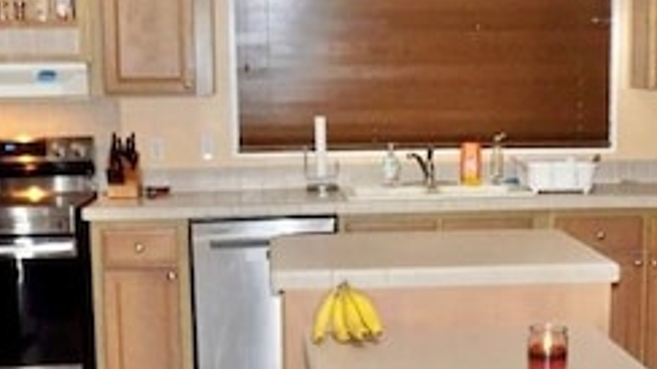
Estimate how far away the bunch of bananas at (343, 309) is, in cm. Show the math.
Opposite edges: (311, 326), (383, 326)
Real size ≈ 16.5 cm
Size in pixels = 383 - 311 = 72 px
Focal length ≈ 1060 px
Distance = focal length × real size / size in pixels = 1060 × 16.5 / 72 = 242.9 cm
